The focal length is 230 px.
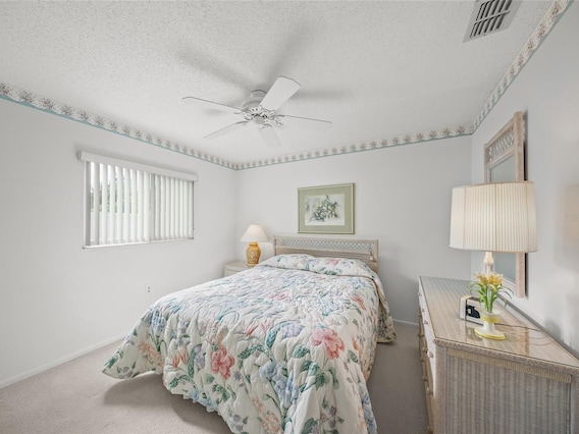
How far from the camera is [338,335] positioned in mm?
1424

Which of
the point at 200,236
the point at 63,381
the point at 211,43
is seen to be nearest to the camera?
the point at 211,43

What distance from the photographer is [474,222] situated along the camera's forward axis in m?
1.22

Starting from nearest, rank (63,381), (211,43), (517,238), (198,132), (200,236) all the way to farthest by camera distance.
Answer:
1. (517,238)
2. (211,43)
3. (63,381)
4. (198,132)
5. (200,236)

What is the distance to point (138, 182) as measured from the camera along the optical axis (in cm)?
282

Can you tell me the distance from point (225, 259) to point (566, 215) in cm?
399

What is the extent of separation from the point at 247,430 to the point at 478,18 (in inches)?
104

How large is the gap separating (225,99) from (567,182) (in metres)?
2.29

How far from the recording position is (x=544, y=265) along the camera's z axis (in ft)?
4.48

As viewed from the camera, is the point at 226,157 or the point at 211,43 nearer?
the point at 211,43

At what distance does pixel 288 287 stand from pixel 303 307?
53cm

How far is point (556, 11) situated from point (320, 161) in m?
2.59

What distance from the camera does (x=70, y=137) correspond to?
220 cm

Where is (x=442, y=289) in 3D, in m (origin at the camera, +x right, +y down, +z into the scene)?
(1.32, 0.63, 2.12)

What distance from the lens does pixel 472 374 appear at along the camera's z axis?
1128 mm

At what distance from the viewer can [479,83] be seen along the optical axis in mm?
1980

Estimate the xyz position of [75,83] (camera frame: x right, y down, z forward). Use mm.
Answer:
(-1752, -1095, 1785)

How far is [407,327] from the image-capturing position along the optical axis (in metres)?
3.12

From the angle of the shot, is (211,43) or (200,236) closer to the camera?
(211,43)

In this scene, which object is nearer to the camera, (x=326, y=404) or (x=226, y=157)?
(x=326, y=404)

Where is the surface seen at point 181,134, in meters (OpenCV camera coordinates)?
(-1.42, -1.07, 2.95)

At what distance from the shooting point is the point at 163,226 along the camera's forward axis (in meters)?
3.17

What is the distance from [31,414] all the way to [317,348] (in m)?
2.13
